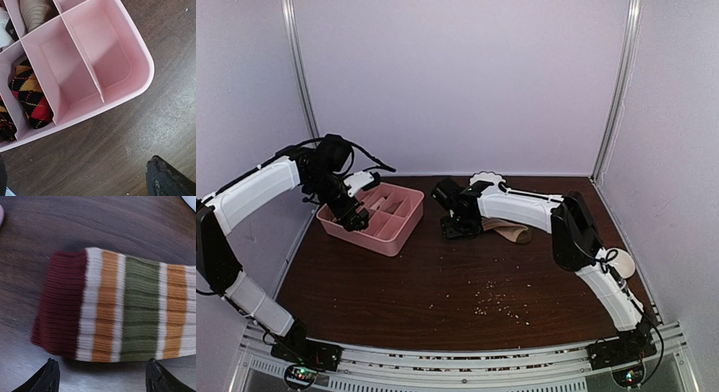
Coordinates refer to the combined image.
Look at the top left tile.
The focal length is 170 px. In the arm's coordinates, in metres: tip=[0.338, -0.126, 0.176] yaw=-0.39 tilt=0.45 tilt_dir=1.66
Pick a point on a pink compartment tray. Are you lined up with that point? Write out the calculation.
Pink compartment tray: at (110, 54)
Spot straight below the gripper: (100, 111)
Offset right in the picture ≈ 0.016 m
Offset up in the picture ≈ 0.085 m
Picture right, in the arm's axes = (cos(yaw), sin(yaw)) = (cos(-0.39), sin(-0.39)) = (0.925, -0.380)
Picture up, in the arm's axes = (-sin(yaw), cos(yaw)) = (0.380, 0.925)
Move = offset right * picture right + offset up * picture up = 0.016 * (0.925, -0.380) + 0.085 * (0.380, 0.925) = (0.047, 0.073) m
Target = tip + move = (0.338, -0.126) + (0.047, 0.073) = (0.385, -0.053) m
Length of the move = sqrt(0.047^2 + 0.073^2) = 0.087 m
Lined up (within 0.02 m)? 0.087 >= 0.02, so no
